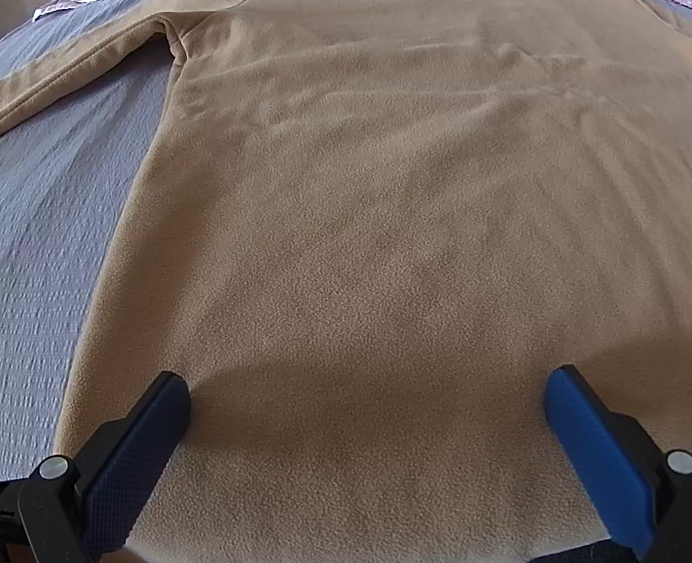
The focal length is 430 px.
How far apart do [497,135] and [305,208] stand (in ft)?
0.280

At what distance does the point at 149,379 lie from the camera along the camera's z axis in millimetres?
108

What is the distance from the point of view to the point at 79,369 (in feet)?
0.337

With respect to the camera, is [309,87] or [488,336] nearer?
[488,336]

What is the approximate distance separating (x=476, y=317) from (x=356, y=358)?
3.6 centimetres

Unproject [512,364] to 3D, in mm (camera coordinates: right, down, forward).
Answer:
(45, 23, 109)

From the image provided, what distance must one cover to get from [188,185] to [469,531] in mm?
140

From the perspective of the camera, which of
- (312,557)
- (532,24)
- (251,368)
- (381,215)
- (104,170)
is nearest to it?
(312,557)

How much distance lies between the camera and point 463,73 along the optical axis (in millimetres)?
187

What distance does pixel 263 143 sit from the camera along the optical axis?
0.521 feet

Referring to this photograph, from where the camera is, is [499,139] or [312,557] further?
[499,139]

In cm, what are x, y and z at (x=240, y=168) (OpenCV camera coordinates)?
(-3.9, -4.1, 15.1)

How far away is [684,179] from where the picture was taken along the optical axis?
15.0 centimetres

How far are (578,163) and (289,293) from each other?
0.413 feet

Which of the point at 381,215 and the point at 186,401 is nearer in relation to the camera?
the point at 186,401

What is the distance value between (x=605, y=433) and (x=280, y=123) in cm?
15.6

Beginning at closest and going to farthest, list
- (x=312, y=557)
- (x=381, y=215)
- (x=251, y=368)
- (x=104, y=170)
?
(x=312, y=557), (x=251, y=368), (x=381, y=215), (x=104, y=170)

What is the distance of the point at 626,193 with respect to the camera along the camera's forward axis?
143 mm

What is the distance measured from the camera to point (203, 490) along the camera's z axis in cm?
9.3

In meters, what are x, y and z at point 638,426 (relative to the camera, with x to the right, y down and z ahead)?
(0.063, 0.032, 0.073)

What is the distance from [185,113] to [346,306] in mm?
119

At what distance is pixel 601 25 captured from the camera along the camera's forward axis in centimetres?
24.4

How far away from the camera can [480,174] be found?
0.148m
